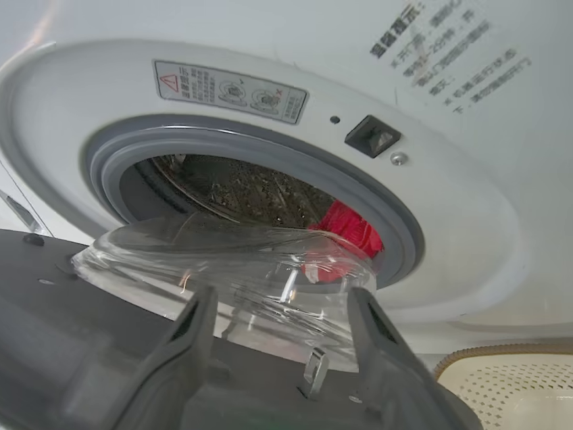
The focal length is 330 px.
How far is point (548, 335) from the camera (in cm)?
34.9
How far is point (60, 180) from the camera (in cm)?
31.2
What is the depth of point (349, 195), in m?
0.224
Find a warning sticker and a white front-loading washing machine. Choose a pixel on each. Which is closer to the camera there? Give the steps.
Warning sticker: pixel (231, 91), depth ≈ 16.9 cm
White front-loading washing machine: pixel (515, 170), depth ≈ 14.8 cm
Depths: 14.8 < 16.9
Closer: white front-loading washing machine
